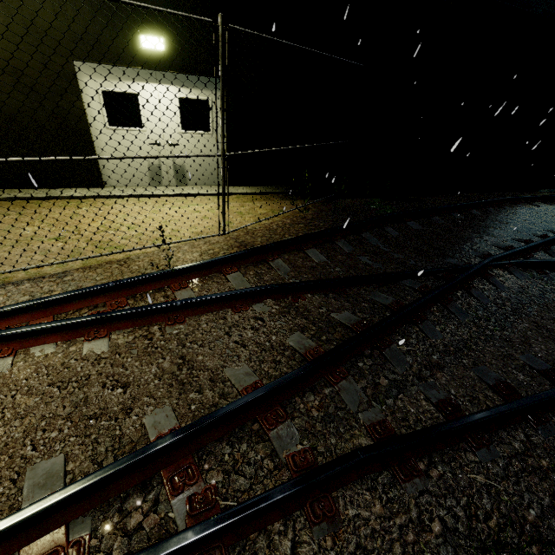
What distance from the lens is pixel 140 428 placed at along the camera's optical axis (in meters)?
2.16

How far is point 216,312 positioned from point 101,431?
5.10ft

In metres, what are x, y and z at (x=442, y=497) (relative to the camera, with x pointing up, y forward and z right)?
(-1.58, 2.00, 1.19)

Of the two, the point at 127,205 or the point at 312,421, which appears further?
the point at 127,205

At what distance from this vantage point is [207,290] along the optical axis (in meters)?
3.64

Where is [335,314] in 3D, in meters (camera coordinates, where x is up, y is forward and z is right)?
(-0.46, 3.47, 0.72)

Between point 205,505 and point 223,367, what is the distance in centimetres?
110

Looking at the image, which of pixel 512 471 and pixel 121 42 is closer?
pixel 512 471

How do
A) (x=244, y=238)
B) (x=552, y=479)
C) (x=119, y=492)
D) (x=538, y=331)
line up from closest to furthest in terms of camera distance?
(x=119, y=492), (x=552, y=479), (x=538, y=331), (x=244, y=238)

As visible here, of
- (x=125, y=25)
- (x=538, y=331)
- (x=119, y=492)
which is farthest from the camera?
(x=125, y=25)

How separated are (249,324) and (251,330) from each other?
0.11m

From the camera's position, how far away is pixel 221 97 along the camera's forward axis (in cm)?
403

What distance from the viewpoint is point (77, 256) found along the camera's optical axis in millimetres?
4410

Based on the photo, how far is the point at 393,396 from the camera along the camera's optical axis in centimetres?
263

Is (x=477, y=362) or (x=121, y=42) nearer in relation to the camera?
(x=477, y=362)

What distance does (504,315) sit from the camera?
153 inches

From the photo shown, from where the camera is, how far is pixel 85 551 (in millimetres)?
1578

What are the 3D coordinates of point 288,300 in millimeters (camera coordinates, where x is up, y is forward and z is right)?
(-301, 3637, 142)

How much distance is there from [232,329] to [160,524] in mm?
1711

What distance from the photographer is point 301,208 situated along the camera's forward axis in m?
7.19

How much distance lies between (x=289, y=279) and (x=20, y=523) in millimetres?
3244

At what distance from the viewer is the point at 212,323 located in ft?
10.5

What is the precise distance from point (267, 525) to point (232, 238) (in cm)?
405
